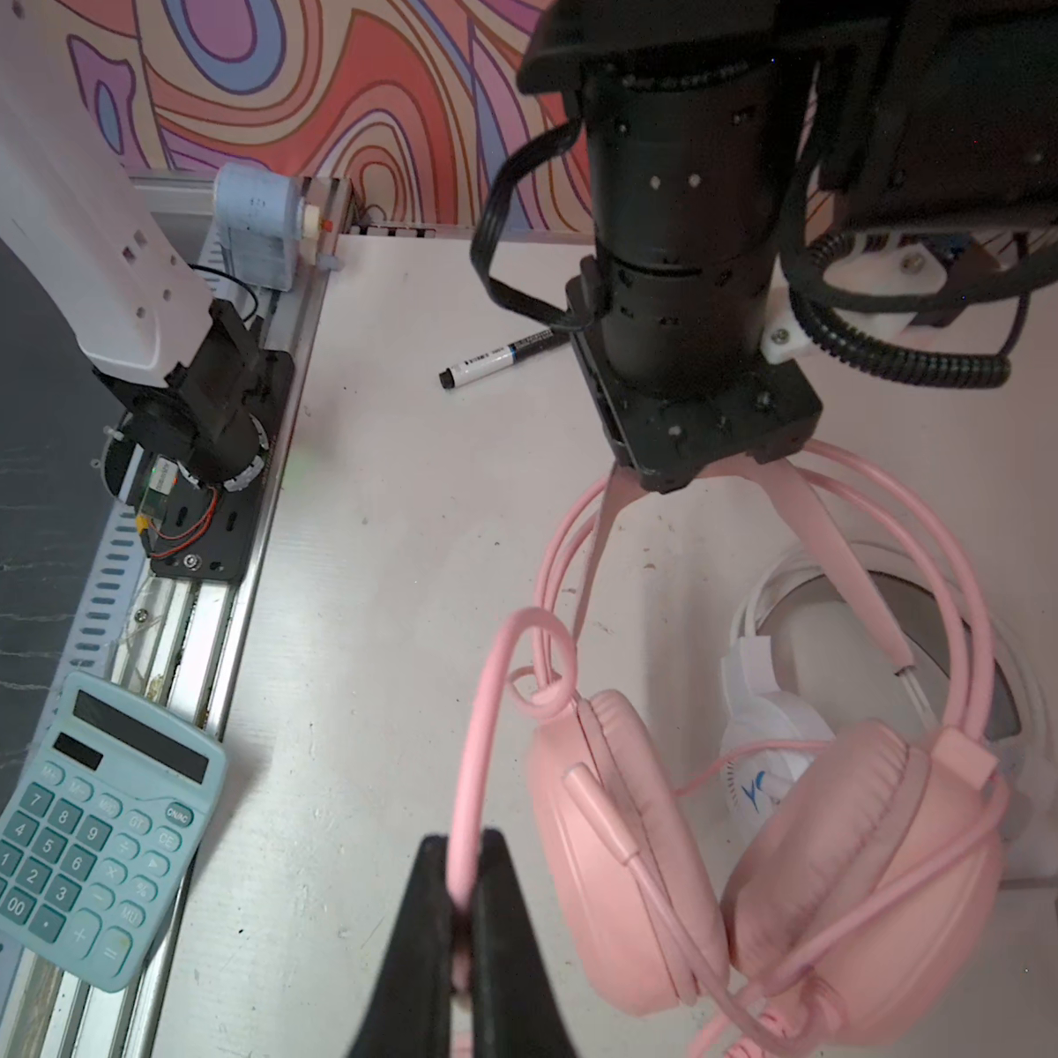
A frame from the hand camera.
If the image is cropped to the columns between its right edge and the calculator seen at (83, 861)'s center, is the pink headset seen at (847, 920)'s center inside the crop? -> Yes.
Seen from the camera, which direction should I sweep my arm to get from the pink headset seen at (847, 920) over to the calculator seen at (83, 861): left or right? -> Left.
